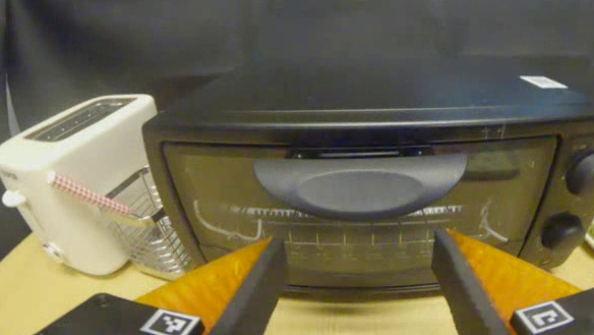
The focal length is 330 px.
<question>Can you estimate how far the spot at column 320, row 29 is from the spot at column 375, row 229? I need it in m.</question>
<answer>Around 0.368 metres.</answer>
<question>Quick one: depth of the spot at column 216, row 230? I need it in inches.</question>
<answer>Around 10.0 inches.</answer>
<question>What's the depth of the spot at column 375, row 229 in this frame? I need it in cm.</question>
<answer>Around 22.4 centimetres.</answer>
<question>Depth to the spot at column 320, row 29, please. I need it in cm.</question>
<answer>Around 45.2 centimetres.</answer>
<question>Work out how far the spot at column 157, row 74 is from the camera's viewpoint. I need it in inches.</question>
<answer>Around 20.9 inches.</answer>
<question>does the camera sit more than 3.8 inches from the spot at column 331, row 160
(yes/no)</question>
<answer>Yes.</answer>
